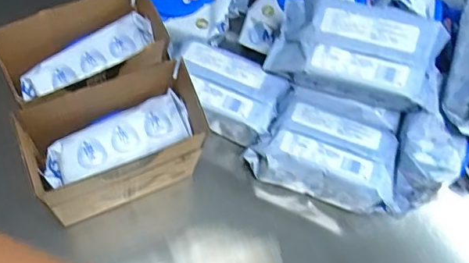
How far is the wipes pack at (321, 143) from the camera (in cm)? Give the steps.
Edges: (245, 149), (392, 200)
True span ≈ 21.2 cm
Apparent span = √((392 - 245)² + (200 - 149)²) = 156 px
Focal length ≈ 460 px
Distance from the camera = focal length × true span / apparent span = 460 × 21.2 / 156 = 62.5 cm
